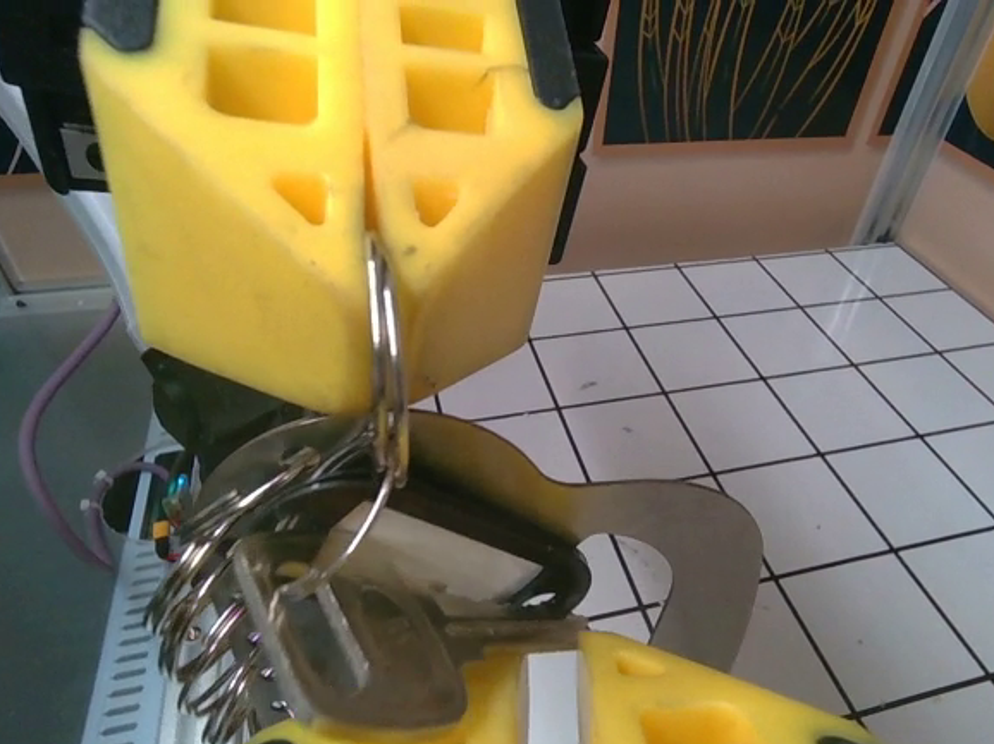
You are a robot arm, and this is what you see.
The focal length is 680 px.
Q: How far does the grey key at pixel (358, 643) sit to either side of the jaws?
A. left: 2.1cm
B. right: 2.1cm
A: A. left: 2.1cm
